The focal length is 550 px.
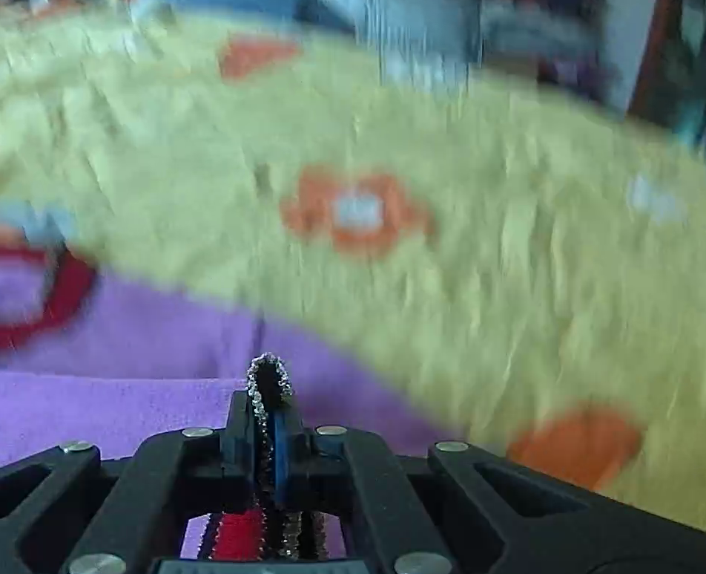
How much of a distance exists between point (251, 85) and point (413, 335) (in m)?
0.350

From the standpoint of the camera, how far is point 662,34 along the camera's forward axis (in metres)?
1.808

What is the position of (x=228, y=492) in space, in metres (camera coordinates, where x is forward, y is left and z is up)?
(0.088, 0.020, -0.035)

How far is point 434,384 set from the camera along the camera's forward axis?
0.256 m

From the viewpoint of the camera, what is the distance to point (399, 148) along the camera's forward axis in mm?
438

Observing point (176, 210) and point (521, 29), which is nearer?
point (176, 210)

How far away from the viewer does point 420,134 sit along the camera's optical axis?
0.464 m

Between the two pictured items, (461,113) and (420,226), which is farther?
(461,113)

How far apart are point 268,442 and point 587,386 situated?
0.680ft

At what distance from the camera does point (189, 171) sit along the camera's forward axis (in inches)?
14.89

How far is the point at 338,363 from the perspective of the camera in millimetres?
250

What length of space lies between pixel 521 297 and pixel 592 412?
84 mm

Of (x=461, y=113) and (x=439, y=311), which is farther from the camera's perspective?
(x=461, y=113)

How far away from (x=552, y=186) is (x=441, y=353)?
216 millimetres

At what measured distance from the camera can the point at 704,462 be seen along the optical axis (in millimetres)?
227

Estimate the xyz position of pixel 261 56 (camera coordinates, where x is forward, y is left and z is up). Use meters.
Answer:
(0.589, 0.098, 0.262)

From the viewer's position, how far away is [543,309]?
305mm
